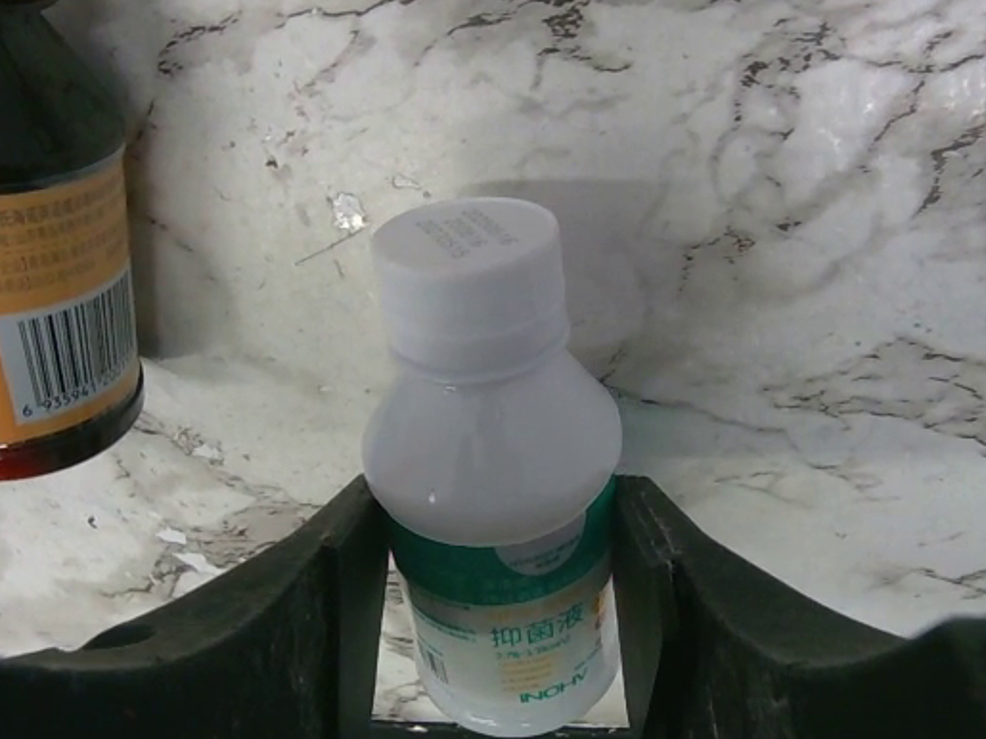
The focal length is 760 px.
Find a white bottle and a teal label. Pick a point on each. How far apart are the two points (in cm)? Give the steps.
White bottle: at (493, 435), depth: about 11.5 cm
Teal label: at (481, 575), depth: about 12.5 cm
Gap in the image plane: about 2.4 cm
Depth gap = 12.5 - 11.5 = 1.0 cm
Total distance = sqrt(gap in the image plane^2 + depth gap^2) = sqrt(2.4^2 + 1.0^2) = 2.6 cm
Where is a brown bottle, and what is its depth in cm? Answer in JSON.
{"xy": [29, 349], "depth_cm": 12.5}
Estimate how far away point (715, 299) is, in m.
0.138
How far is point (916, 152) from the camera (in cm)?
11.8
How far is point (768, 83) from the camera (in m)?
0.116
